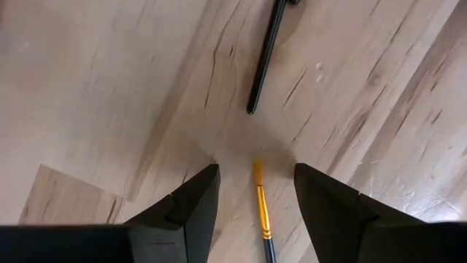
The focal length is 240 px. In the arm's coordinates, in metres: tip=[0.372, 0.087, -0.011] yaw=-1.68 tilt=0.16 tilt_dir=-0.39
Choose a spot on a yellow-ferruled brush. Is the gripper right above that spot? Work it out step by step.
Yellow-ferruled brush: pixel (260, 210)
Spot straight below the gripper: (261, 171)
Offset right in the picture ≈ 0.000 m
Offset up in the picture ≈ -0.019 m
Picture right, in the arm's axes = (cos(yaw), sin(yaw)) = (cos(-1.68), sin(-1.68)) = (-0.109, -0.994)
Picture up, in the arm's axes = (-sin(yaw), cos(yaw)) = (0.994, -0.109)
Move = offset right × picture right + offset up × picture up = 0.000 × (-0.109, -0.994) + (-0.019) × (0.994, -0.109) = (-0.019, 0.002) m
Target = tip + move = (0.372, 0.087) + (-0.019, 0.002) = (0.353, 0.089) m
Length of the move = √((-0.019)² + 0.002²) = 0.019 m
Lined up (within 0.02 m)? 0.019 < 0.02, so yes
